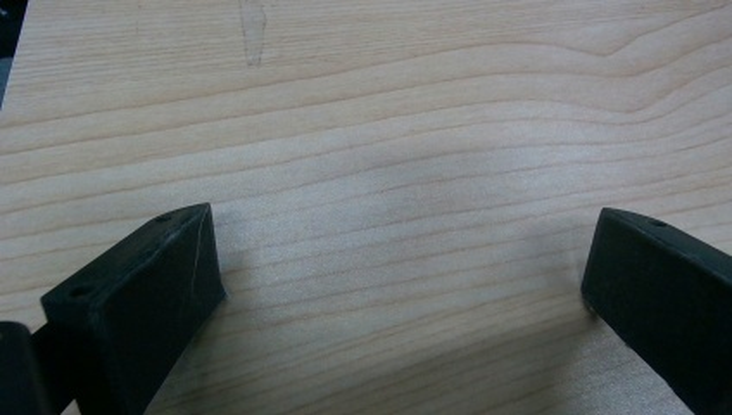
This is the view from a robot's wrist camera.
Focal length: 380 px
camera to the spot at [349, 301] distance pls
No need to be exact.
The scene depth at the spot at [349, 301] is 9 centimetres.
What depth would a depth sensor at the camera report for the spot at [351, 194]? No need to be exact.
The spot at [351, 194] appears at a camera distance of 11 centimetres.
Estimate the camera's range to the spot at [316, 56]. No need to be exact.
The distance between the lens and the spot at [316, 56] is 13 centimetres.
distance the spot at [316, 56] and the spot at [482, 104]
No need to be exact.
The vector from the spot at [316, 56] to the spot at [482, 104] has a length of 6 centimetres.
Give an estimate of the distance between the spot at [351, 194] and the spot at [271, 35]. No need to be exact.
From the spot at [351, 194] to the spot at [271, 35] it is 7 centimetres.
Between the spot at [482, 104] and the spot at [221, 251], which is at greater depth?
For the spot at [482, 104] versus the spot at [221, 251], the deeper object is the spot at [482, 104].
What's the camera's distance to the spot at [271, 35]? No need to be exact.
In camera coordinates, the spot at [271, 35] has a depth of 13 centimetres.
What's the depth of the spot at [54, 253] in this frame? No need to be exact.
The spot at [54, 253] has a depth from the camera of 10 centimetres.
